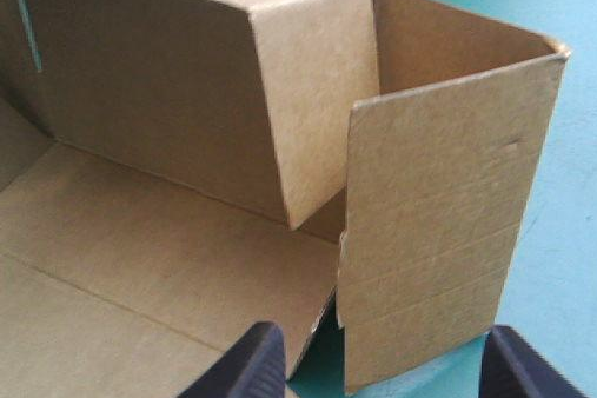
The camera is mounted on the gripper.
- For a student exercise: find the displacement, in the gripper frame, from the fingertips to the box seen at <362, 151>. Measure in millimeters. Roughly is fine. Return JSON. Count right and down and forward as positive.
- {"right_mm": -7, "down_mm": -17, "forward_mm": 110}
